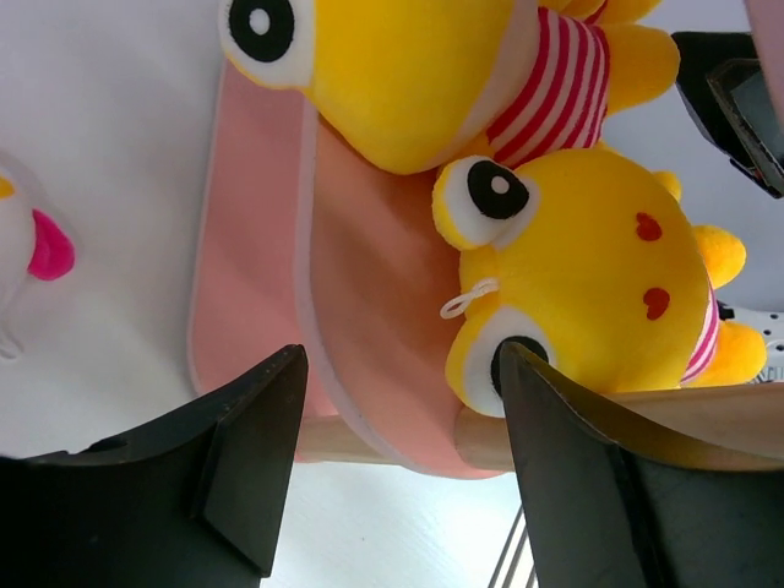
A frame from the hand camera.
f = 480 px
Suppose the image is mirrored across its horizontal midline. Is the yellow stuffed toy at column 586, row 266 then right or left of centre?
=> right
Swiping the yellow stuffed toy at column 586, row 266 toward the gripper: right or left, from the camera's view?
=> left
Would the striped shirt at column 556, row 113 appear on the left or right if this photo were shown unmirrored?
=> right
